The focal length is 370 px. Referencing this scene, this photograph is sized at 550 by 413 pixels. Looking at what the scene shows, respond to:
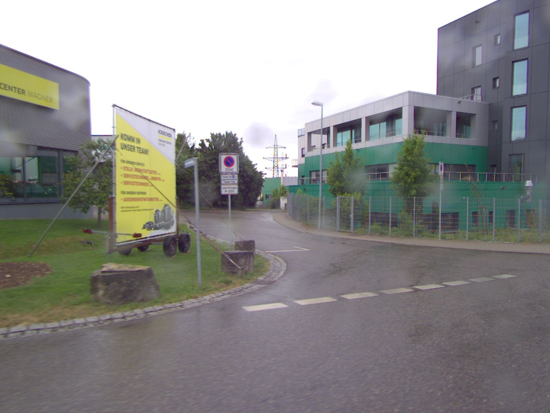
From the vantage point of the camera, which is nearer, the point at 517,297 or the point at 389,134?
the point at 517,297

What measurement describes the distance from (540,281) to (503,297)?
2.54 m

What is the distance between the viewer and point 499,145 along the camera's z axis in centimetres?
3582

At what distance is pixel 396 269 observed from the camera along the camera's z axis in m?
9.96

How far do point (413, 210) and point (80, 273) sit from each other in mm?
19119

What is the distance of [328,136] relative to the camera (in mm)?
43380

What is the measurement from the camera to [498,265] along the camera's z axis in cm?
1076

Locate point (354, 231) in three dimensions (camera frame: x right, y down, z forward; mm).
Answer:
(4448, 1366, 21086)

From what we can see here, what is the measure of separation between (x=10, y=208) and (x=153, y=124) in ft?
40.5

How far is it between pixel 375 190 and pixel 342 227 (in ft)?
24.6

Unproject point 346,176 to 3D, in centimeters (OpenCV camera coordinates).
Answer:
(502, -205, 2640)

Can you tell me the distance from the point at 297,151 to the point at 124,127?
167 ft

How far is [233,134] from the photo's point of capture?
1698 inches

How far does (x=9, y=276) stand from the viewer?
23.1 ft

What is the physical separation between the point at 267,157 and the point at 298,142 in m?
48.1

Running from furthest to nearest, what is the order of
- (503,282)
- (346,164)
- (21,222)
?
(346,164) > (21,222) > (503,282)

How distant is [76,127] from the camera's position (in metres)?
23.4

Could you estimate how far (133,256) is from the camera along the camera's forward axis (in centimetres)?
1067

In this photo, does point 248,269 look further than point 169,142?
No

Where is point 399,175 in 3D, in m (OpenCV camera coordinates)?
(7.18, -1.70, 21.77)

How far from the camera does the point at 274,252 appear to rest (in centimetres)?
1287

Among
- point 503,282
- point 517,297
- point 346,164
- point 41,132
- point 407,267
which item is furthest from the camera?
point 346,164
